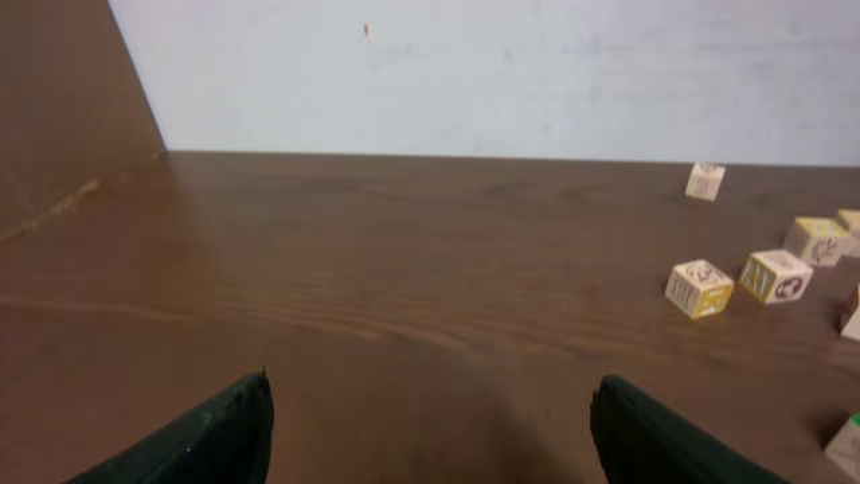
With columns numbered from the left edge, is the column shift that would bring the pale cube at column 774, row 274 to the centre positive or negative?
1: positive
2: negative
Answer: 2
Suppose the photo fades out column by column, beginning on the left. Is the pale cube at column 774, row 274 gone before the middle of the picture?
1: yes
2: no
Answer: 2
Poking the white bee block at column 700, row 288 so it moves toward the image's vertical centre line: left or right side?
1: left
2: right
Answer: 2
